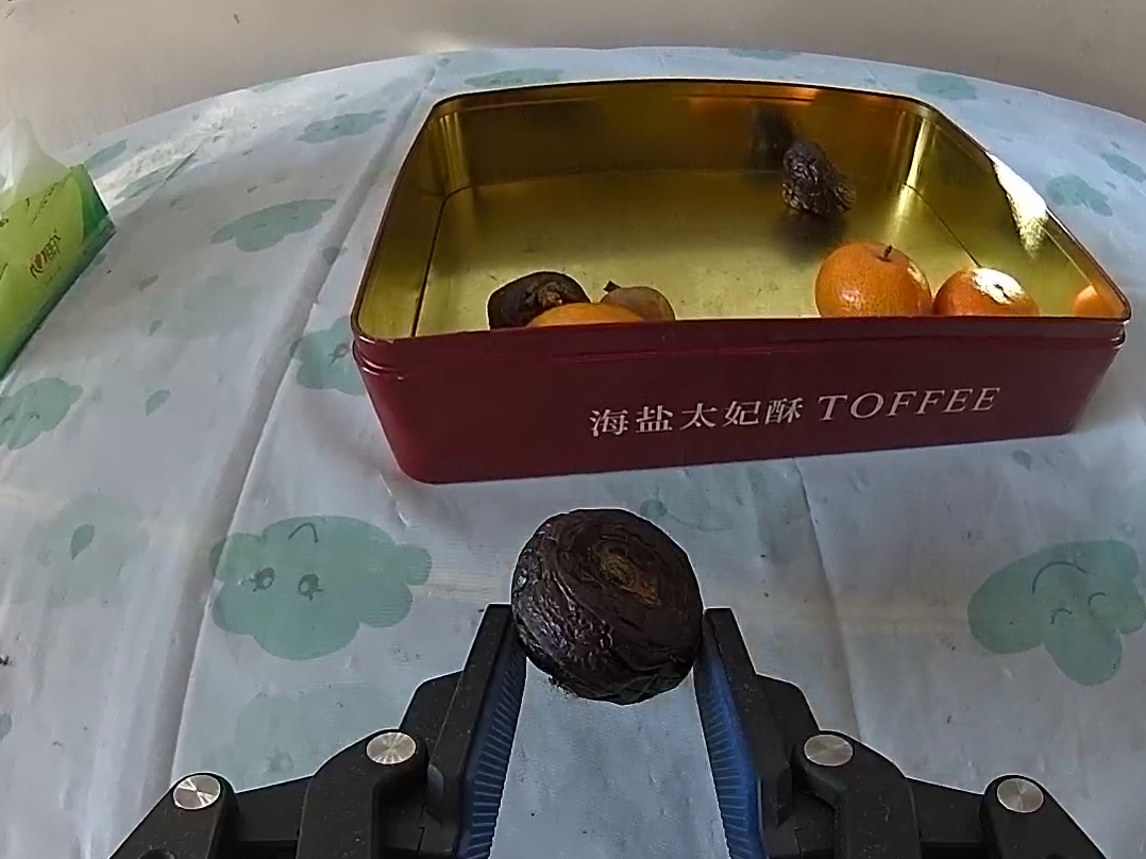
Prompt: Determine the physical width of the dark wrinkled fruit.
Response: 0.033 meters.

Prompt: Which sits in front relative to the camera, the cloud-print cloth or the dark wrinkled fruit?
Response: The dark wrinkled fruit.

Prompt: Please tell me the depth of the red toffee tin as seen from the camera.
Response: 0.167 meters.

